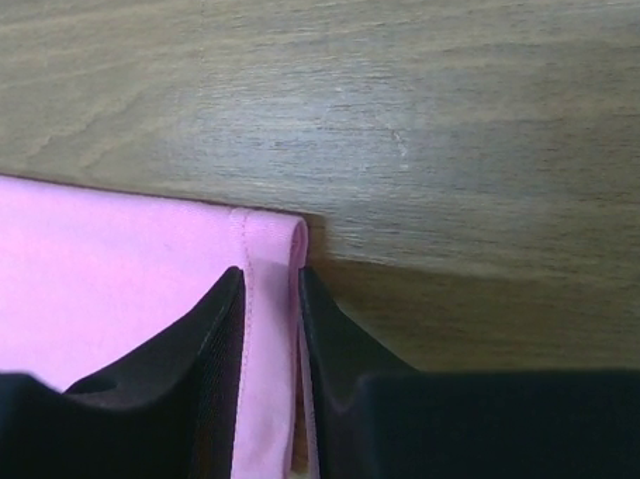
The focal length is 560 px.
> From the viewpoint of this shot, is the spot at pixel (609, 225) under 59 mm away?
No
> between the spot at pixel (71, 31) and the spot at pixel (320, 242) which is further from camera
The spot at pixel (71, 31)
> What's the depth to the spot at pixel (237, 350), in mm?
Around 121 mm
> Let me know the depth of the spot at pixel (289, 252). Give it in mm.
Around 154 mm
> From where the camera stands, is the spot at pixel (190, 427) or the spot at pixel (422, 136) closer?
The spot at pixel (190, 427)
